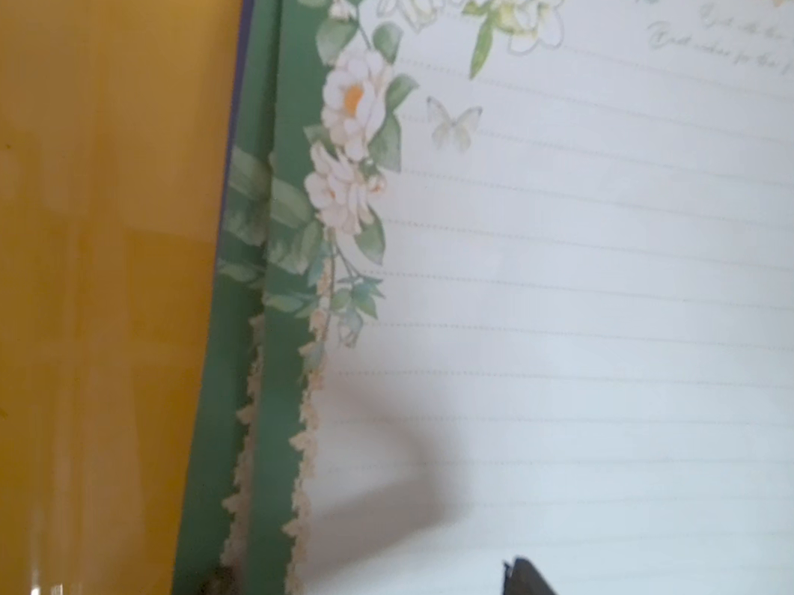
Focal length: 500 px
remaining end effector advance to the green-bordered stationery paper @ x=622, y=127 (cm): 4.2
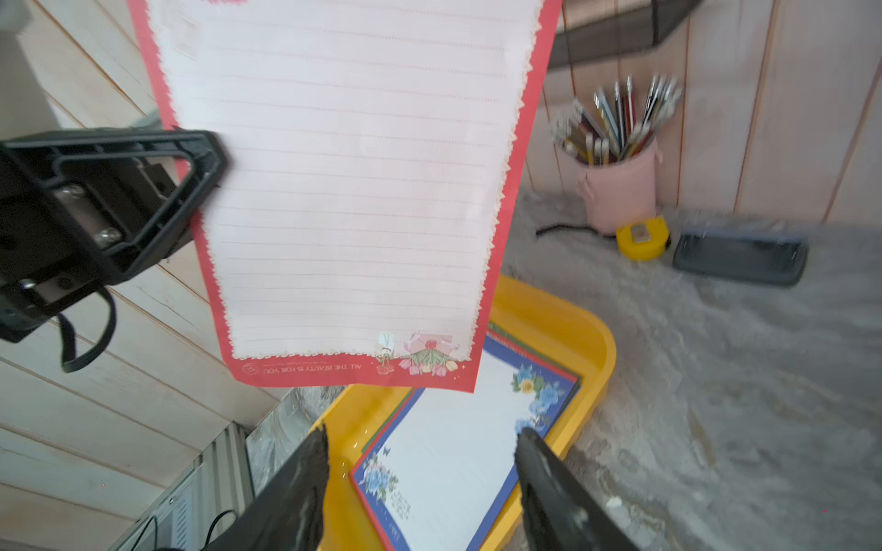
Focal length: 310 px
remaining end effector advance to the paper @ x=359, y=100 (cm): 9.1
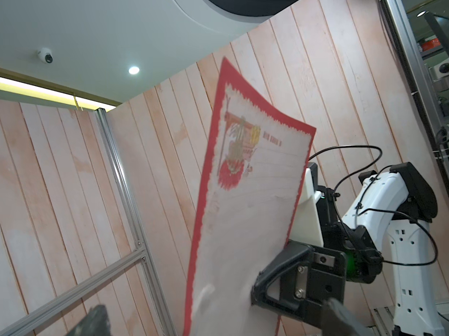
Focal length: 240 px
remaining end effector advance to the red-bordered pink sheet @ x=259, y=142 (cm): 6.9
